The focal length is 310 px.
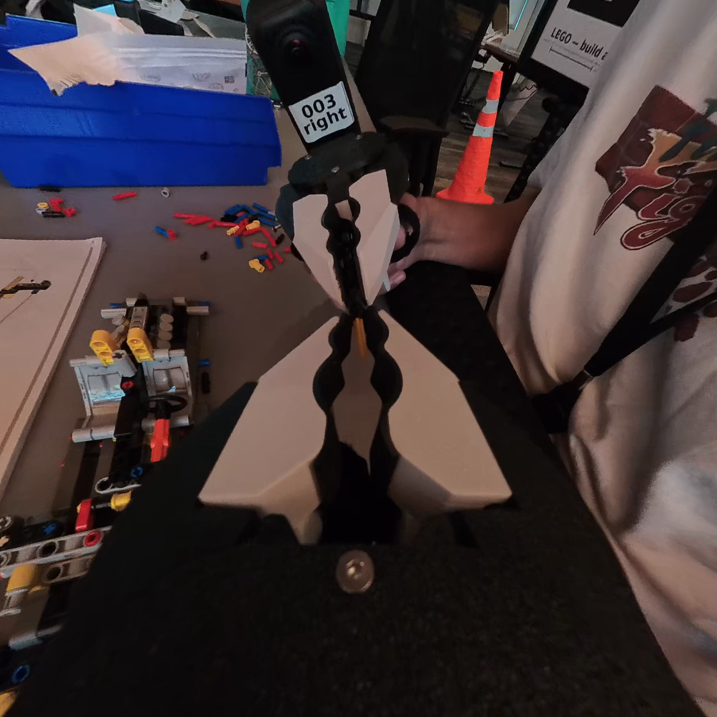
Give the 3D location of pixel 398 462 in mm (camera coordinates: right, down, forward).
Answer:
(9, 24, 72)

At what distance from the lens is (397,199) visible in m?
0.18

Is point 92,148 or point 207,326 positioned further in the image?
point 92,148

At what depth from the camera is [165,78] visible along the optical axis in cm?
33.0

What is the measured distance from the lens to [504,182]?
2.62 meters

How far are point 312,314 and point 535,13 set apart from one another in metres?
6.21

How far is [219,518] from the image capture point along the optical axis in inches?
2.42

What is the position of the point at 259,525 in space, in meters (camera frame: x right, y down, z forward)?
(-0.019, 0.032, 0.061)

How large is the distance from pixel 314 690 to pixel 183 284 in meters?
0.31

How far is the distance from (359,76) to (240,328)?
4.348 ft

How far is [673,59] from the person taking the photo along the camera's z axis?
19.7 centimetres

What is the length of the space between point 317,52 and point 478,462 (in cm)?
23.7

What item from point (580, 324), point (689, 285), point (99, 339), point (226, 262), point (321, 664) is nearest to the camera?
point (321, 664)

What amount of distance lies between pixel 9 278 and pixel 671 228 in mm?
486

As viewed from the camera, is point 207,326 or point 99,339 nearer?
point 99,339

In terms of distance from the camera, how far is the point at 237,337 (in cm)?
26.0

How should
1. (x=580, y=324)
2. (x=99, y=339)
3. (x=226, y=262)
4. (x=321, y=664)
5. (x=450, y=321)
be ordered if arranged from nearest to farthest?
(x=321, y=664) → (x=99, y=339) → (x=580, y=324) → (x=450, y=321) → (x=226, y=262)

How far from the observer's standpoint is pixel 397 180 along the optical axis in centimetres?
18.5

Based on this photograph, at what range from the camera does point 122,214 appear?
33.3cm

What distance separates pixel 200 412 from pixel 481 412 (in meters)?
0.19

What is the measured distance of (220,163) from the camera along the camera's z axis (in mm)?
384

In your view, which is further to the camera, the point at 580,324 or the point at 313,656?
the point at 580,324

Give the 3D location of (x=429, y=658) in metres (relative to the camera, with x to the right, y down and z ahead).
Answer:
(0.009, 0.040, 0.042)
